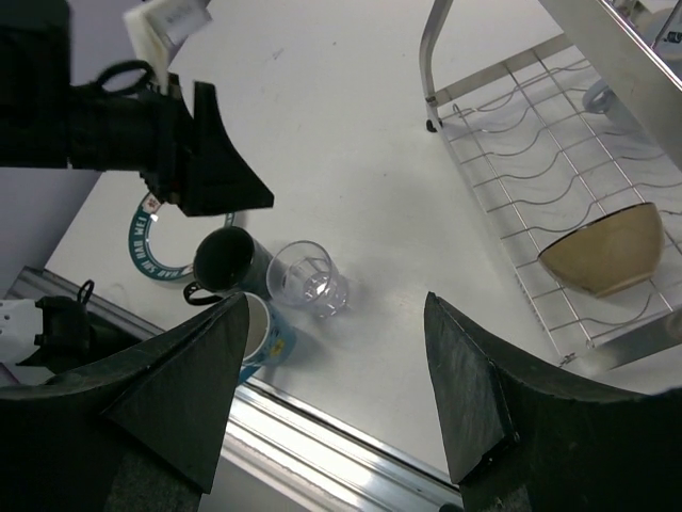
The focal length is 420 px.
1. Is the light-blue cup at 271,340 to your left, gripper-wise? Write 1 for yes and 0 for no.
1
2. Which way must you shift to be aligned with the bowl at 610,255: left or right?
Right, judging by the image.
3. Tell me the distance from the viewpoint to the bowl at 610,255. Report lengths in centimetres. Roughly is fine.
Maybe 37 centimetres.
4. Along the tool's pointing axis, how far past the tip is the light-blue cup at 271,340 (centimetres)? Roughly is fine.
Roughly 15 centimetres ahead of the tips.
